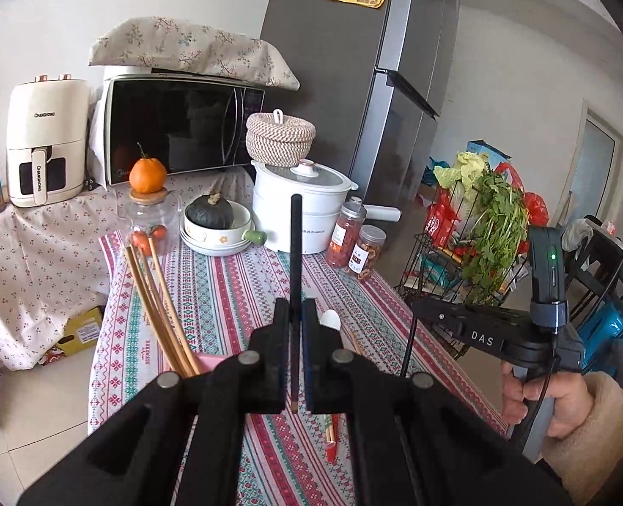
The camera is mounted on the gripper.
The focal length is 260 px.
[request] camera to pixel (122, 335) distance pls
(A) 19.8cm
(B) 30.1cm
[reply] B
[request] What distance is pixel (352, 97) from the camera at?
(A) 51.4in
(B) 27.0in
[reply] B
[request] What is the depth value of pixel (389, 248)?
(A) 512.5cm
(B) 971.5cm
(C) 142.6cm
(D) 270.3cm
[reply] C
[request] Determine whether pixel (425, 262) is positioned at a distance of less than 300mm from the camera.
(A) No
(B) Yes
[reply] A
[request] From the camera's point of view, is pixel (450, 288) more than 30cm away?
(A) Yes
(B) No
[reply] A
